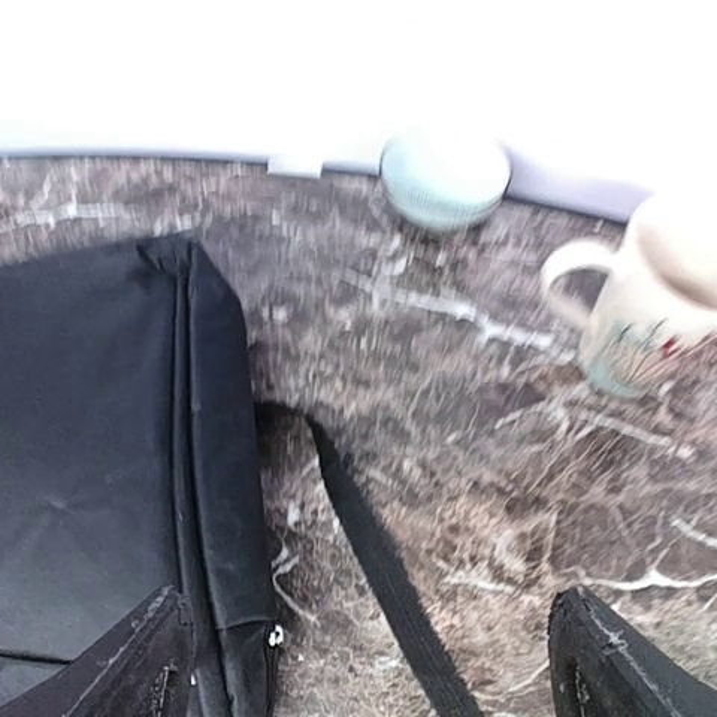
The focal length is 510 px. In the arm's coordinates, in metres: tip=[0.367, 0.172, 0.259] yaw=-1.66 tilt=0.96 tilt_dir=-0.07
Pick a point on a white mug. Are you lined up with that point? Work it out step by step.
White mug: at (659, 293)
Going straight down, the gripper lands at: (382, 621)
Offset right in the image ≈ 0.162 m
Offset up in the image ≈ 0.158 m
Image right, in the arm's axes = (cos(yaw), sin(yaw)) = (cos(-1.66), sin(-1.66)) = (-0.089, -0.996)
Image up, in the arm's axes = (-sin(yaw), cos(yaw)) = (0.996, -0.089)
Move = offset right × image right + offset up × image up = 0.162 × (-0.089, -0.996) + 0.158 × (0.996, -0.089) = (0.143, -0.175) m
New position = tip + move = (0.367, 0.172) + (0.143, -0.175) = (0.510, -0.003) m
Length of the move = √(0.143² + (-0.175)²) = 0.226 m
Lined up (within 0.02 m)? 0.226 ≥ 0.02, so no
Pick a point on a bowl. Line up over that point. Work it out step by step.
Bowl: at (445, 175)
Going straight down, the gripper lands at: (382, 621)
Offset right in the image ≈ 0.061 m
Offset up in the image ≈ 0.350 m
Image right, in the arm's axes = (cos(yaw), sin(yaw)) = (cos(-1.66), sin(-1.66)) = (-0.089, -0.996)
Image up, in the arm's axes = (-sin(yaw), cos(yaw)) = (0.996, -0.089)
Move = offset right × image right + offset up × image up = 0.061 × (-0.089, -0.996) + 0.350 × (0.996, -0.089) = (0.343, -0.092) m
New position = tip + move = (0.367, 0.172) + (0.343, -0.092) = (0.710, 0.080) m
Length of the move = √(0.343² + (-0.092)²) = 0.355 m
Lined up to begin with (within 0.02 m)? 0.355 ≥ 0.02, so no
